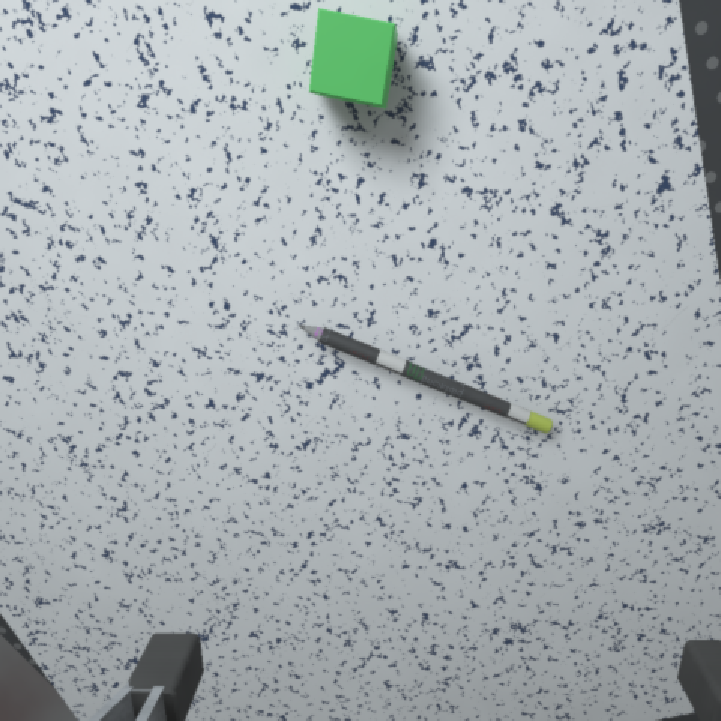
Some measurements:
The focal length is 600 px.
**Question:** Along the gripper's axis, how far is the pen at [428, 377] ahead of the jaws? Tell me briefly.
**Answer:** Close to 16.5 centimetres.

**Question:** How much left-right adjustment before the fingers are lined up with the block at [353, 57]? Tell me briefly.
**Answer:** Just about 2.6 centimetres left.

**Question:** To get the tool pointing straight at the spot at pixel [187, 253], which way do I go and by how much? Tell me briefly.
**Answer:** You'd go 10.5 centimetres left and 5.7 centimetres up.

